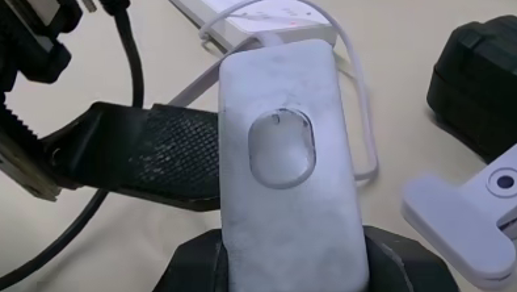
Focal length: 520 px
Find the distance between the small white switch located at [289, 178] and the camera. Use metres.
It's about 0.094 m away.
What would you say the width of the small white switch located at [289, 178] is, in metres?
Roughly 0.012 m.
